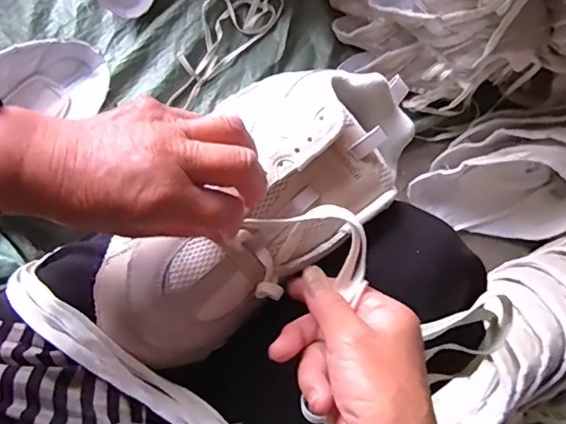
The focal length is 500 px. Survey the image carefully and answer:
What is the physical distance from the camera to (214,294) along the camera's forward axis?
1.052ft

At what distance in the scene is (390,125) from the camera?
37.6 cm

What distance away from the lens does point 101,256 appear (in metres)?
0.352

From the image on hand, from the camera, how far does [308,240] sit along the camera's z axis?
336 millimetres

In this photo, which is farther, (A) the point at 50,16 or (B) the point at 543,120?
(A) the point at 50,16

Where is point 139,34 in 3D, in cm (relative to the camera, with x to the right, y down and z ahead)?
(-23.6, -29.1, 80.2)

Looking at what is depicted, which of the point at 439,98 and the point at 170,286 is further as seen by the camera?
the point at 439,98

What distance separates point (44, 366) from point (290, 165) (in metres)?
0.208

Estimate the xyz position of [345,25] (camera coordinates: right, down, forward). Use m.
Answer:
(0.103, -0.307, 0.822)

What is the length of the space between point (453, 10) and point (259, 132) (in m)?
0.393

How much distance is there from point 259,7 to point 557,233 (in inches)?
22.98

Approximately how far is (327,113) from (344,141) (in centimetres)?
2.4

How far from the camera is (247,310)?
35.4 centimetres

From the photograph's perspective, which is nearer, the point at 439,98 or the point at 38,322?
the point at 38,322

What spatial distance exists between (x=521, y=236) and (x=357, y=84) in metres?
0.523

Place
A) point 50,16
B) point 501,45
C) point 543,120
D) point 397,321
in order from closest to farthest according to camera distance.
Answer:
1. point 397,321
2. point 501,45
3. point 543,120
4. point 50,16

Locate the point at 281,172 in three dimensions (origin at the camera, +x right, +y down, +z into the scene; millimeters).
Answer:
(-1, -25, 318)

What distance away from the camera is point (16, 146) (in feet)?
0.810

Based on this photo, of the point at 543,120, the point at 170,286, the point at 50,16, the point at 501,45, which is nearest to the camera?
the point at 170,286

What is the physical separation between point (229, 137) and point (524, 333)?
480 mm

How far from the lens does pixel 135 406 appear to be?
32.7 centimetres

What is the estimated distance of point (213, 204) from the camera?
0.260 meters

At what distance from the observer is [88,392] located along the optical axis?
318 millimetres
